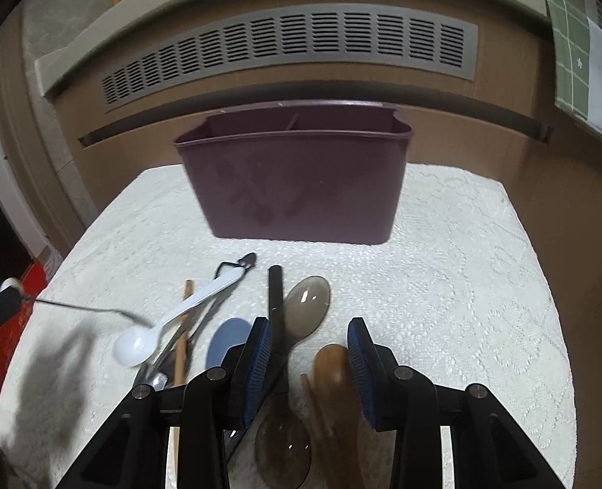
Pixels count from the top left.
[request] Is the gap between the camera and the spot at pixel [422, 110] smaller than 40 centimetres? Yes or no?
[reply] Yes.
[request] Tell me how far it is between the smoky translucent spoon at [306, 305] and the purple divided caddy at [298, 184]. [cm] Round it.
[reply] About 9 centimetres.
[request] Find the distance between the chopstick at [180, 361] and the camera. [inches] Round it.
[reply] About 6 inches.
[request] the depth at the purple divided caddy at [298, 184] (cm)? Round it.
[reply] About 19 centimetres.
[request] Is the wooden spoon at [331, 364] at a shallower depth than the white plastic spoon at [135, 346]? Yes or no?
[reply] Yes.
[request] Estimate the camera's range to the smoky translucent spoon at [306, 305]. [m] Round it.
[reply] About 0.17 metres.
